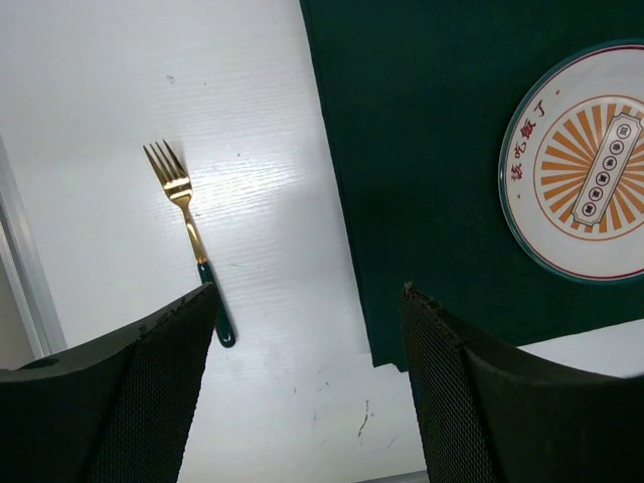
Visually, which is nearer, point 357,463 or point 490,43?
point 490,43

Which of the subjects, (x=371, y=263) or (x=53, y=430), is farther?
(x=371, y=263)

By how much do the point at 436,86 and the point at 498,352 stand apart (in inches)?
11.62

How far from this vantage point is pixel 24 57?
323 millimetres

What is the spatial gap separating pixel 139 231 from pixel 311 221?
0.504 feet

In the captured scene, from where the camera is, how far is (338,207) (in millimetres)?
351

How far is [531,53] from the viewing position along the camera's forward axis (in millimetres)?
324

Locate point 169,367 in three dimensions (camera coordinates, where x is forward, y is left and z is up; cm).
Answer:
(10.5, 4.1, -3.3)

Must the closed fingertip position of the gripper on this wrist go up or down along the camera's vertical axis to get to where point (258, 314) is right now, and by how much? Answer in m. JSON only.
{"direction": "down", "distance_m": 0.048}

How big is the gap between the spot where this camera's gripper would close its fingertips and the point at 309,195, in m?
0.208

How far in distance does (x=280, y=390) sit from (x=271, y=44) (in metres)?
0.312

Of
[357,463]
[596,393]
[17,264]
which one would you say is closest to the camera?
[596,393]

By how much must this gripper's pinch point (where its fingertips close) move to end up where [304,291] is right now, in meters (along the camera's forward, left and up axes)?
(0.215, 0.010, -0.026)

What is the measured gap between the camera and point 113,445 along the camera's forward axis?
0.256 ft

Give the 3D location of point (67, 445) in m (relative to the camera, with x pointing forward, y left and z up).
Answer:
(0.065, 0.042, -0.033)

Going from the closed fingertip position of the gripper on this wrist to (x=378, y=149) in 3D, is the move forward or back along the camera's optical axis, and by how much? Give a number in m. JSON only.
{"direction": "forward", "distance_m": 0.187}

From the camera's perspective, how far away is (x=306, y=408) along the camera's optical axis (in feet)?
1.268

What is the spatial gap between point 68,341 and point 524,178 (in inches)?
17.27

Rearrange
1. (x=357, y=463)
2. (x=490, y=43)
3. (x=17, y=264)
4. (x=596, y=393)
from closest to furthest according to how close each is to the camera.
(x=596, y=393)
(x=490, y=43)
(x=17, y=264)
(x=357, y=463)

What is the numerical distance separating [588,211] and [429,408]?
1.061 feet

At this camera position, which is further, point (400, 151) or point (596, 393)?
point (400, 151)

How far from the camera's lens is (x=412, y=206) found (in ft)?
1.134

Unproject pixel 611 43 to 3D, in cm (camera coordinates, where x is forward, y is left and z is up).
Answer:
(31.5, -23.3, 16.2)

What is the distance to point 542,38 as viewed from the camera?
322 millimetres

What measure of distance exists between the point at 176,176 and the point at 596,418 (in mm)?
344

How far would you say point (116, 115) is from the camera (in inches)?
13.09

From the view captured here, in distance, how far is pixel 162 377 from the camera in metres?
0.101
